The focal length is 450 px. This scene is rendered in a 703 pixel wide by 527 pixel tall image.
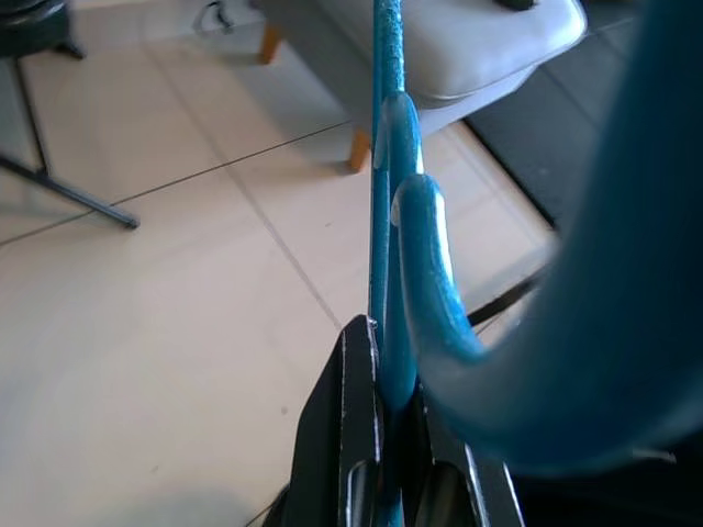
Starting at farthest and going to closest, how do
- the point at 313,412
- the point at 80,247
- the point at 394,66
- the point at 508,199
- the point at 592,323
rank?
1. the point at 508,199
2. the point at 80,247
3. the point at 394,66
4. the point at 313,412
5. the point at 592,323

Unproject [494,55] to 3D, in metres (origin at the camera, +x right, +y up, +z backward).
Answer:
(0.235, 0.360, -0.781)

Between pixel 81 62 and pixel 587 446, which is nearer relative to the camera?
pixel 587 446

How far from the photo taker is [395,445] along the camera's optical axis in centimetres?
7.4

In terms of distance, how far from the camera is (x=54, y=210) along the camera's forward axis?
0.814 metres

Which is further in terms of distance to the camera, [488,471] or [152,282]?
[152,282]

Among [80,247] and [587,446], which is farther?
[80,247]

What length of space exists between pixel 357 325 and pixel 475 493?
3.7 centimetres

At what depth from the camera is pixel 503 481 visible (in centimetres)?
6.4

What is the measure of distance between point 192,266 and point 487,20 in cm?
69.5

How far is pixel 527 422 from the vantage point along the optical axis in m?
0.052

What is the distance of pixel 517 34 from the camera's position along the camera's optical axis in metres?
0.820

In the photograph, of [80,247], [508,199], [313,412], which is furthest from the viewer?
[508,199]

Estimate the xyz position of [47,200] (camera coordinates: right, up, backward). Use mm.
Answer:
(-564, 115, -817)

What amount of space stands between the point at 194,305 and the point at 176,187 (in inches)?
9.79

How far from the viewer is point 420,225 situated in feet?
0.223

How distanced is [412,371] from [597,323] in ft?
0.108

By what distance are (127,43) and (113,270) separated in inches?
20.91

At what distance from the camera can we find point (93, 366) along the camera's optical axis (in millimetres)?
750

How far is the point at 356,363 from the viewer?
0.261ft

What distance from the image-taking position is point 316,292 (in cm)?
90.9

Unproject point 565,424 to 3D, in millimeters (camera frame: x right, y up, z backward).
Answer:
(23, -18, -50)

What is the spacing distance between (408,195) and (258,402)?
79.0 centimetres
